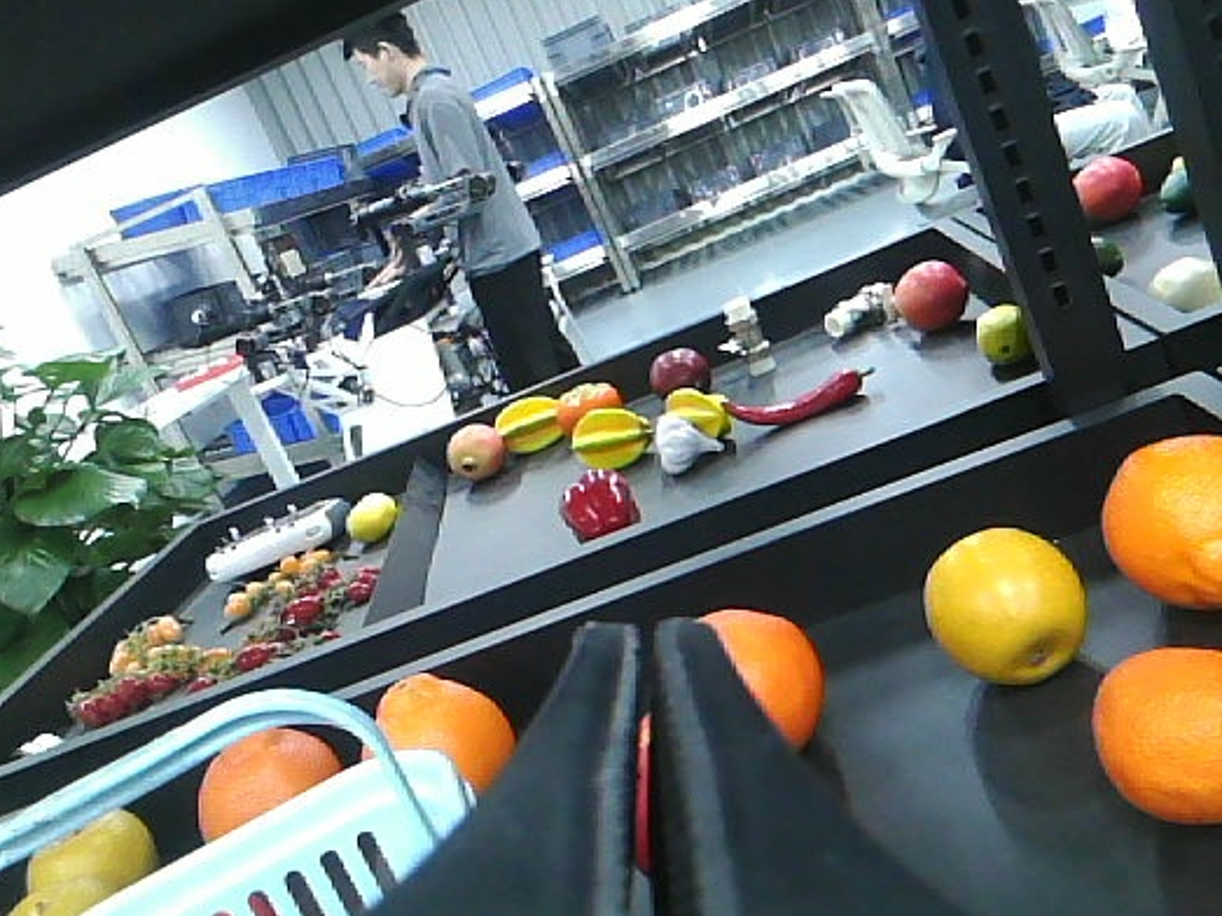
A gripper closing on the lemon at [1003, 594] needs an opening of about 0.08 meters.
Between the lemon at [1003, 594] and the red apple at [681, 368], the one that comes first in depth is the lemon.
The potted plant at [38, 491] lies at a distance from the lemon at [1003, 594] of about 2.10 meters.
